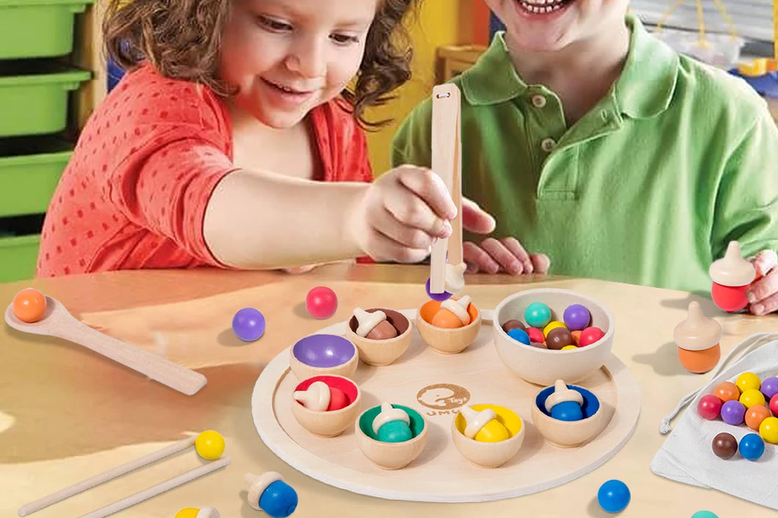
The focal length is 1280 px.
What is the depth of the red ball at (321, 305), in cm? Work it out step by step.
Edges: (321, 286), (321, 320)
True span ≈ 2.8 cm
Span in pixels = 320 - 286 = 34 px
Distance from the camera = focal length · true span / span in pixels = 1280 · 2.8 / 34 = 105.4 cm
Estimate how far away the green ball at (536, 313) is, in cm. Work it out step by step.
Edges: (524, 315), (552, 315)
True span ≈ 2.2 cm
Span in pixels = 552 - 524 = 28 px
Distance from the camera = focal length · true span / span in pixels = 1280 · 2.2 / 28 = 100.6 cm
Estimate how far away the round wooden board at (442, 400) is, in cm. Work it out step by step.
Edges: (252, 413), (641, 413)
True span ≈ 25.5 cm
Span in pixels = 641 - 252 = 389 px
Distance from the camera = focal length · true span / span in pixels = 1280 · 25.5 / 389 = 83.9 cm
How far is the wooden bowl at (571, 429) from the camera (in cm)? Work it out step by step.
Edges: (540, 391), (596, 436)
True span ≈ 4.6 cm
Span in pixels = √((596 - 540)² + (436 - 391)²) = 72 px
Distance from the camera = focal length · true span / span in pixels = 1280 · 4.6 / 72 = 81.8 cm
